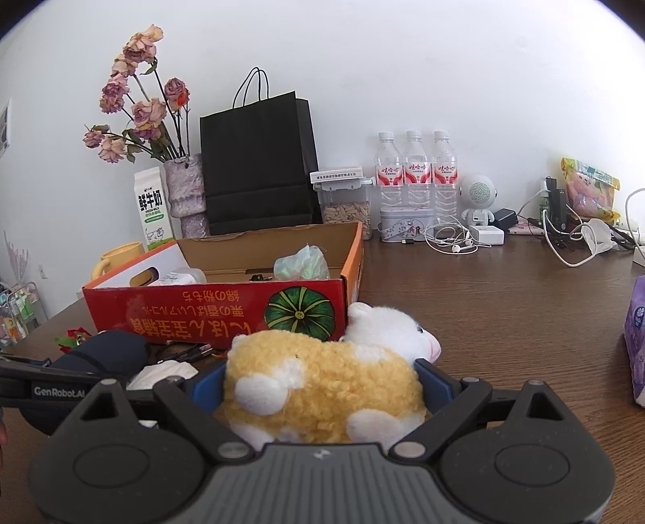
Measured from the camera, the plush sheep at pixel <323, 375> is 11 cm away.
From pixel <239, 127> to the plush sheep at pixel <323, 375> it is 63 cm.
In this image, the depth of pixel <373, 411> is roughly 10 cm.
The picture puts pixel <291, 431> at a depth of 10 cm.
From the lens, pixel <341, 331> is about 24 cm away.
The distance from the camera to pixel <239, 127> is 57 cm.
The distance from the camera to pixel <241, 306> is 25 cm.
